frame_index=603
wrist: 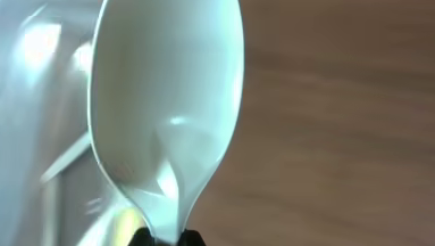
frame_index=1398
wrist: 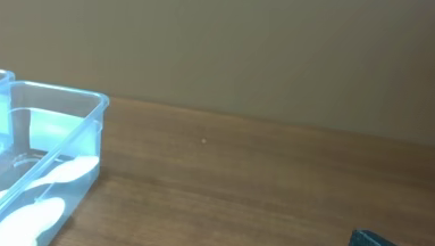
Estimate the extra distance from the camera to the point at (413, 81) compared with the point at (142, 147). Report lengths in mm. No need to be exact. Roughly 81 millimetres farther from the camera.
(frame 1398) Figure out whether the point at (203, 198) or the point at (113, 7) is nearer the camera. I'd say the point at (203, 198).
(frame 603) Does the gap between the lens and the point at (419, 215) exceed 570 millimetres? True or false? false
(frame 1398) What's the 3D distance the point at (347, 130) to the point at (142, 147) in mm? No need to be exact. approx 337 millimetres
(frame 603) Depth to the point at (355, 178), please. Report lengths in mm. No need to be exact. The depth is 271 millimetres.
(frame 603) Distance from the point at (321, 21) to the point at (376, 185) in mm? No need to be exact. Looks like 122 millimetres.
